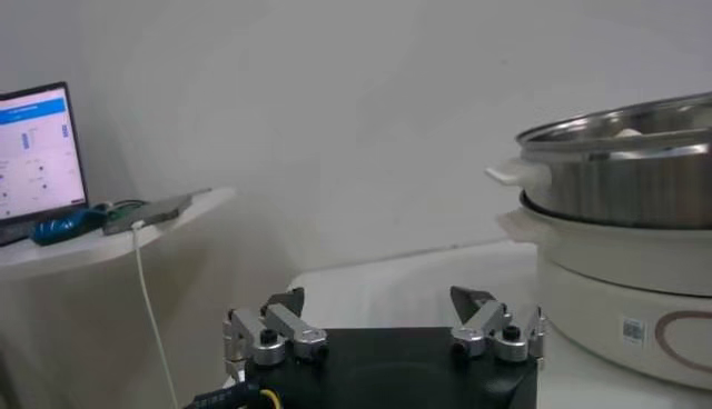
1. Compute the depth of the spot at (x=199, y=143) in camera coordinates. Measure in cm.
74.2 centimetres
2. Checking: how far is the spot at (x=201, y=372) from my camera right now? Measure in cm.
87.2 centimetres
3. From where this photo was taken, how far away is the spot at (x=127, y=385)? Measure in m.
0.910 metres
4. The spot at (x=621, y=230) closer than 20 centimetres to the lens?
no
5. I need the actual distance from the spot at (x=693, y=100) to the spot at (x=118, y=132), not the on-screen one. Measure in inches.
38.0 inches
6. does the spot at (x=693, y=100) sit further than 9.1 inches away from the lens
yes
